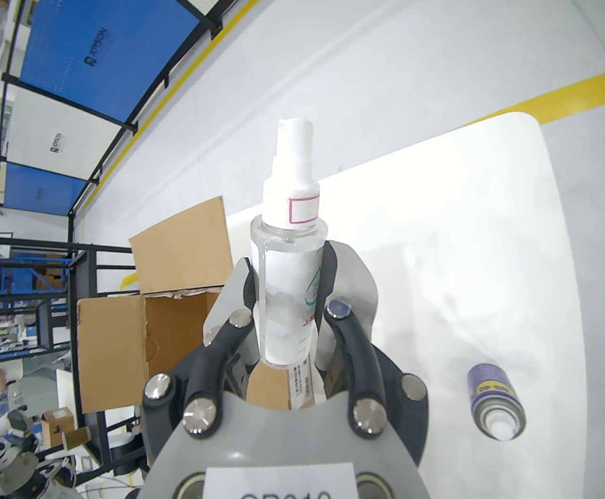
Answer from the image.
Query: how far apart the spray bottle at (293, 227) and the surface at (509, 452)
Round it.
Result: It's about 39 cm.
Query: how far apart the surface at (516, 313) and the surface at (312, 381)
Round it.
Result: It's about 32 cm.
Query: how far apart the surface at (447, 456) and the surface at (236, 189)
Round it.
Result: It's about 150 cm.
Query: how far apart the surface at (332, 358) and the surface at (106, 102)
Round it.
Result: It's about 326 cm.
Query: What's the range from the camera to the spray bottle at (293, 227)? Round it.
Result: That's 10 cm.
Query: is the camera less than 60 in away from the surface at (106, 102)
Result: No.
